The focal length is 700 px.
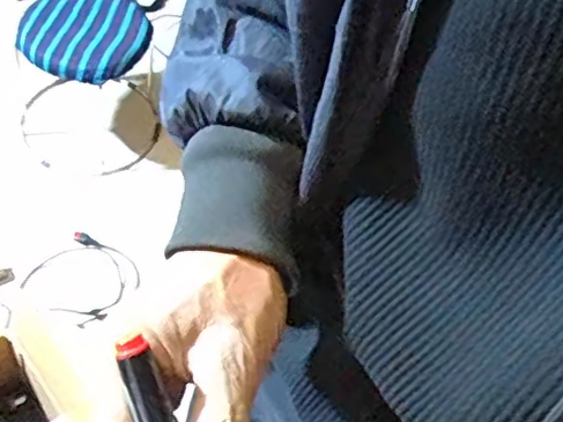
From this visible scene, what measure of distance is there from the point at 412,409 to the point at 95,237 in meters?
1.282

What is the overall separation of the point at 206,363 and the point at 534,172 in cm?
14.9

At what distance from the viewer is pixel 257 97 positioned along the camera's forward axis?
1.137ft

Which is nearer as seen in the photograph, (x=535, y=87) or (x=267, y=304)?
(x=535, y=87)

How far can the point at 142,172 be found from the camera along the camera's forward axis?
5.415 feet

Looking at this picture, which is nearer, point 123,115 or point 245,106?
point 245,106

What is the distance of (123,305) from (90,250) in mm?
163

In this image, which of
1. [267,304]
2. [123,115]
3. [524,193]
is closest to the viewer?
[524,193]

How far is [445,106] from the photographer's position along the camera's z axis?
10.73 inches

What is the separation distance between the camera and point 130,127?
1732mm

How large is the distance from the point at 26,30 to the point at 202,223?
124.1cm

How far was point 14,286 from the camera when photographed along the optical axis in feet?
4.539

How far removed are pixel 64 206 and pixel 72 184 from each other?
0.232ft

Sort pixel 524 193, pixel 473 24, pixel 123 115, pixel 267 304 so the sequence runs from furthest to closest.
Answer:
pixel 123 115 > pixel 267 304 > pixel 524 193 > pixel 473 24

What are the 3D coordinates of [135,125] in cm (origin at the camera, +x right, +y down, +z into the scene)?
(-37.5, -21.9, 173.9)

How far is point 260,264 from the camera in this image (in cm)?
33.4

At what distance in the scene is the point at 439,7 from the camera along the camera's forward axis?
241 mm

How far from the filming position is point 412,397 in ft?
1.077

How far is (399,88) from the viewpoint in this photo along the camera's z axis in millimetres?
281

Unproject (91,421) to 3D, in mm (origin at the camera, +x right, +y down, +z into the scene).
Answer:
(-286, 313, 1042)

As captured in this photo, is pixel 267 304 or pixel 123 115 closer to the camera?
pixel 267 304

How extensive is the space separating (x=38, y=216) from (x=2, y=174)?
0.527 ft
